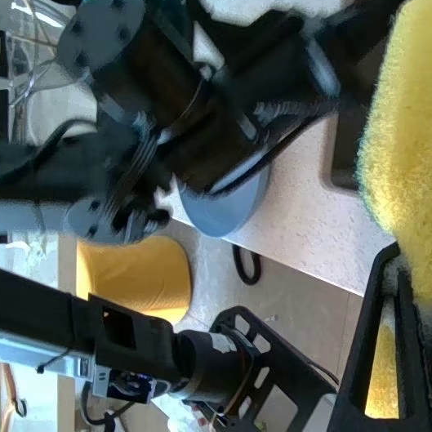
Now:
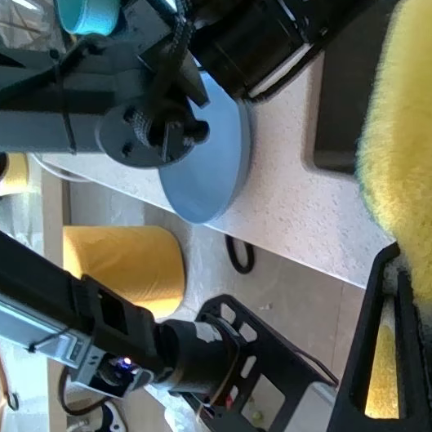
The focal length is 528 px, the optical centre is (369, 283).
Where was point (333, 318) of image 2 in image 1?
[339, 329]
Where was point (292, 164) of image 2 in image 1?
[310, 182]
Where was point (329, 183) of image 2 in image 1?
[346, 201]
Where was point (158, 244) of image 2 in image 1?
[164, 254]
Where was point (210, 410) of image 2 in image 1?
[223, 419]
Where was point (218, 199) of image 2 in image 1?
[237, 215]
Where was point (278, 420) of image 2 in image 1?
[291, 429]
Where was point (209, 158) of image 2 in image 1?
hidden
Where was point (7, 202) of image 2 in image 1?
hidden
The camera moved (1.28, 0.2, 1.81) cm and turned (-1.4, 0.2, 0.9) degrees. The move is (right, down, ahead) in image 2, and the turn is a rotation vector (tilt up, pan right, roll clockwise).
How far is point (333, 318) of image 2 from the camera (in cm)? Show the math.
Match in image 1: (339, 329)
Lens distortion: small
Without the rotation = (339, 329) rotated by (1.4, -0.2, -0.9) degrees = (338, 317)
Shift in x = 338 - 333 = 5 px, too small to triangulate
Depth ≈ 183.6 cm
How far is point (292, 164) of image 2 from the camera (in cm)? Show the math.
Match in image 1: (310, 182)
Lens distortion: small
Without the rotation = (310, 182) rotated by (1.4, -0.2, -0.9) degrees = (306, 169)
Shift in x = 306 - 292 = 14 px
Pixels from centre = 306 - 369 = -63 px
Depth = (focal length × move right - pixels from centre × move ahead) / shift = (528 × 1.28 - (-63) × 1.81) / 14 = (675.84 - (-114.03)) / 14 = 789.87 / 14 = 56.4 cm
